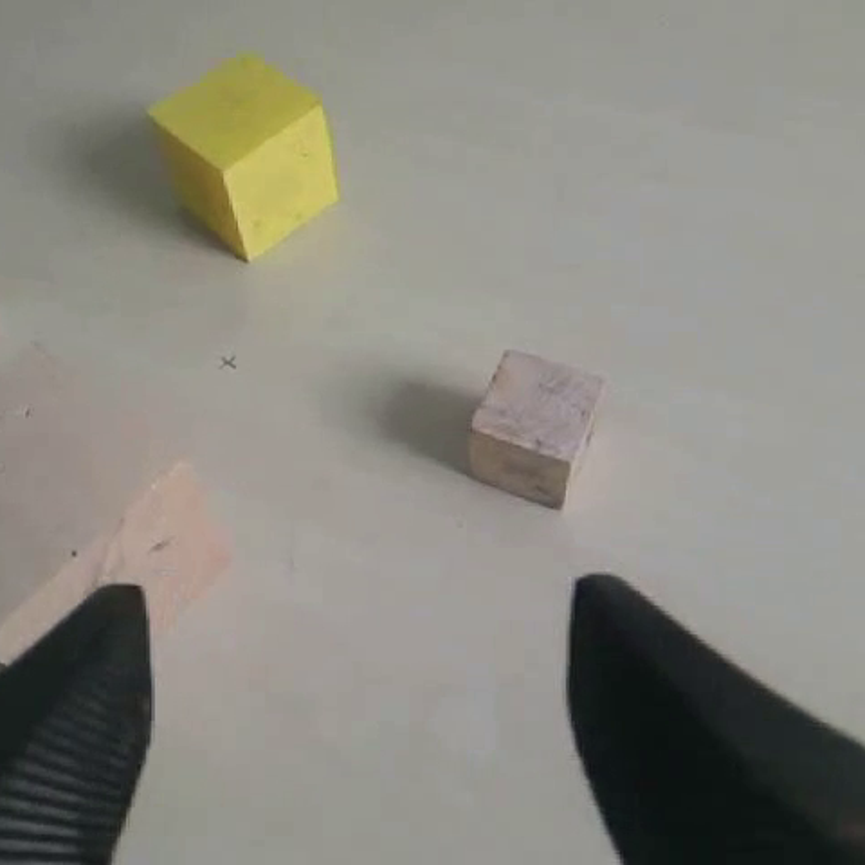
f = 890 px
Measured only along the gripper's pointing direction, how far away from the fingertips is the large block at (40, 494) in inches? Roughly is fine.
=> About 6 in
right shift needed to reach the smallest cube at (534, 418)?
=> Yes
Exercise: find the lateral displacement from the fingertips to the large block at (40, 494). Use inches. Roughly is fine.
=> Left: 4 in
Under 27 in from my fingertips to the yellow cube at (245, 139)?
=> Yes
What's the remaining forward stroke to the smallest cube at (534, 418) in inches? Roughly is fine.
=> About 8 in
